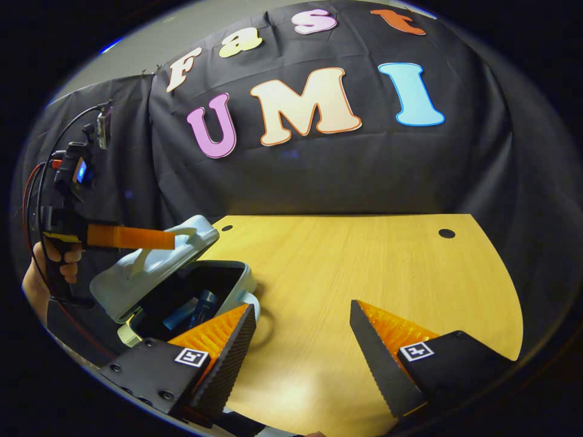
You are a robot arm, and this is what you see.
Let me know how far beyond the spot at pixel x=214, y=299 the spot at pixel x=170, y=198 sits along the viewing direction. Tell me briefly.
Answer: The spot at pixel x=170, y=198 is 615 mm farther back.
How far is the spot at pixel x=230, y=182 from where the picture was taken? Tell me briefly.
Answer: 846 mm.
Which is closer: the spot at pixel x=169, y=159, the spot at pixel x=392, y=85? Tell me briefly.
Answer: Closer: the spot at pixel x=392, y=85
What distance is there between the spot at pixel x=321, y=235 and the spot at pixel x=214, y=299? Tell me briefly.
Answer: About 405 mm apart.
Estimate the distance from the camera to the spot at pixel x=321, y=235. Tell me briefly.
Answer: About 649 mm.
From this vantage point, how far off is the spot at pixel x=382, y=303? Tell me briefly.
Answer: Somewhere near 343 mm.
